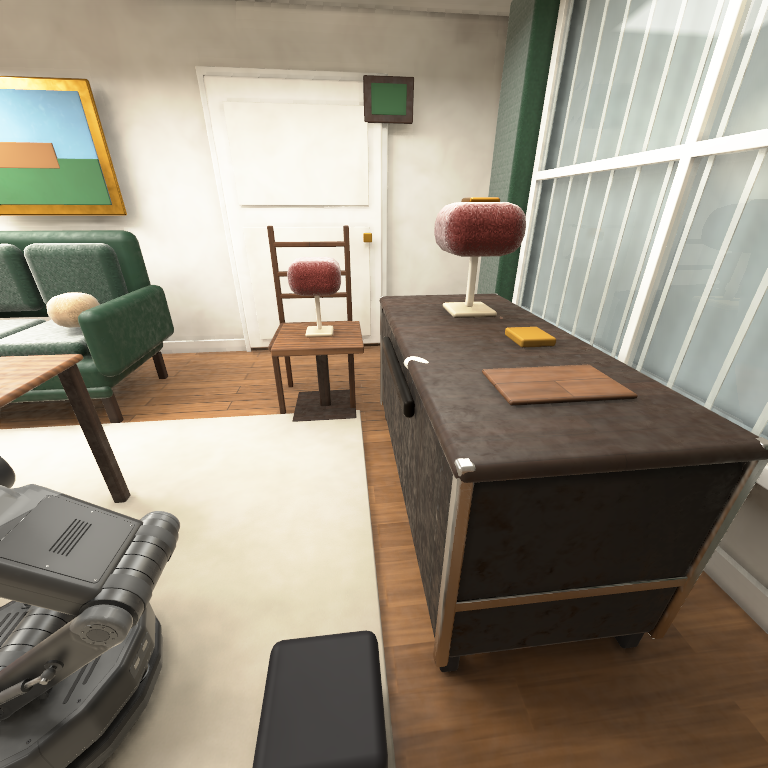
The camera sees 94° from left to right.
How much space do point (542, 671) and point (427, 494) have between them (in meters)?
0.69

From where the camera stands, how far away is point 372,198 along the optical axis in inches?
123.28

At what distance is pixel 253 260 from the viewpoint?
322.8 centimetres

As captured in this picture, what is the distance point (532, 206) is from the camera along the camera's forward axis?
249.4 centimetres

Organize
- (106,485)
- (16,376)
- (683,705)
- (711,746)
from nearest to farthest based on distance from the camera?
(711,746), (683,705), (16,376), (106,485)

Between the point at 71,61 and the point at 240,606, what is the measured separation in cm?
389.3

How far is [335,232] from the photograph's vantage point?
320.0 centimetres

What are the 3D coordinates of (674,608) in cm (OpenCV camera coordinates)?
(86.0, 66.4, 105.2)

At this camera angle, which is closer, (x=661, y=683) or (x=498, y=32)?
(x=661, y=683)

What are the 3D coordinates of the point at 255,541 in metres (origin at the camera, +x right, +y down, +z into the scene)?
(-0.560, 0.687, 1.549)

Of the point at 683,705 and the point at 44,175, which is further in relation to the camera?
the point at 44,175

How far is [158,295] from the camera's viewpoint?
9.120 ft

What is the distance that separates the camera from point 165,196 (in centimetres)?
305.7

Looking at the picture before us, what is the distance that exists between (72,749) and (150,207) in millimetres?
3523

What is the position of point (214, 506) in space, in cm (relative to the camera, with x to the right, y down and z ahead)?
(-82.6, 59.7, 173.1)

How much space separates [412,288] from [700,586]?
3014 millimetres

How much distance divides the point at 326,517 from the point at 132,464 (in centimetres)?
121.8

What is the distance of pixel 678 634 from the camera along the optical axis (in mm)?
1233

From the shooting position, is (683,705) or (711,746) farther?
(683,705)

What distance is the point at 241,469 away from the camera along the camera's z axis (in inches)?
77.82

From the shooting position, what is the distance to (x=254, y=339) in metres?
3.57

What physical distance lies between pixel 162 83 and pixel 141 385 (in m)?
2.36

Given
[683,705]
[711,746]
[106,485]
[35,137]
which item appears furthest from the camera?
[35,137]
